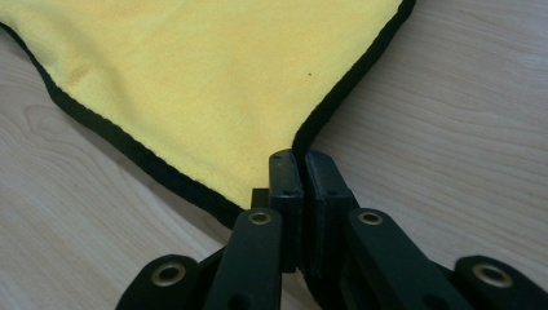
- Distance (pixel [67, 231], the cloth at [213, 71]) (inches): 5
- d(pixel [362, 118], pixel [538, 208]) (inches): 4
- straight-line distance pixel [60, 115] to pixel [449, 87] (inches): 10
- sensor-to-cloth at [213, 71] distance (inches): 8
